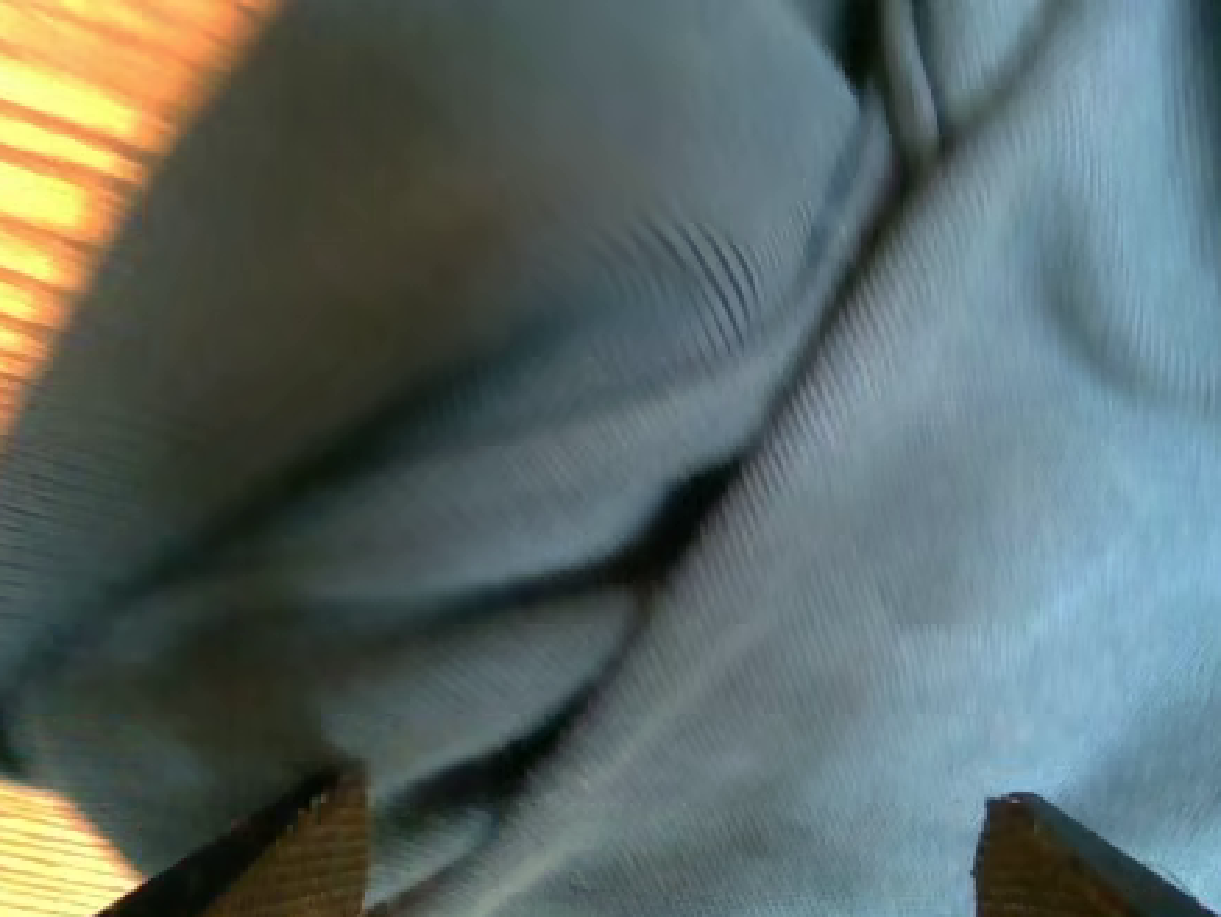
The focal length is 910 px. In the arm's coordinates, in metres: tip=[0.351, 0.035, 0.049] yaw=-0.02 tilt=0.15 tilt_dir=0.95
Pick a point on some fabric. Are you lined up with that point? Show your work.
Fabric: at (768, 427)
Where the gripper would land: (649, 632)
Gap right in the picture ≈ 0.017 m
Gap up in the picture ≈ 0.031 m
Picture right, in the arm's axes = (cos(yaw), sin(yaw)) = (cos(-0.02), sin(-0.02)) = (1.000, -0.020)
Picture up, in the arm's axes = (-sin(yaw), cos(yaw)) = (0.020, 1.000)
Move = gap right × picture right + gap up × picture up = 0.017 × (1.000, -0.020) + 0.031 × (0.020, 1.000) = (0.018, 0.031) m
Target = tip + move = (0.351, 0.035) + (0.018, 0.031) = (0.369, 0.066) m
Distance to move = √(0.018² + 0.031²) = 0.036 m
Lined up (within 0.02 m)? 0.036 ≥ 0.02, so no
